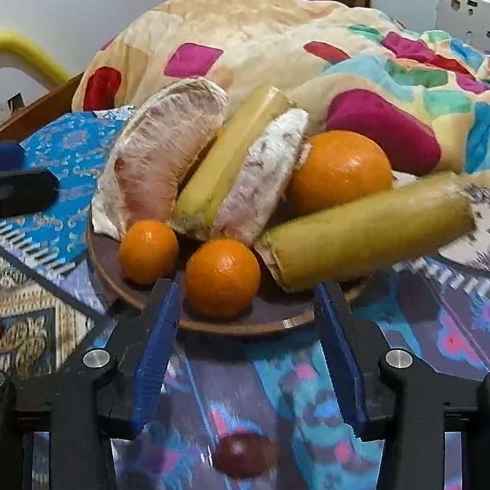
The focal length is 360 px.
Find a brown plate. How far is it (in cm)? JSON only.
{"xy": [255, 322], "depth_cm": 15.8}
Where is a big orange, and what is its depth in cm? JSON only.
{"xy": [340, 172], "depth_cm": 19.1}
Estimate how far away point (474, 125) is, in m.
0.429
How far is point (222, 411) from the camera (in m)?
0.143
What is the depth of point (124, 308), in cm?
18.8
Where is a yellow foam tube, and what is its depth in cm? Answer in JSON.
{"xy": [2, 41], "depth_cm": 95.7}
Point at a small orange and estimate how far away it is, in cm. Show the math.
Pixel: (148, 251)
Edge pixels: (137, 284), (159, 221)
Apparent size = sqrt((159 - 137)^2 + (284 - 221)^2) = 67 px
True size: about 3.5 cm
Distance from the camera = focal length * true size / apparent size = 360 * 3.5 / 67 = 18.8 cm
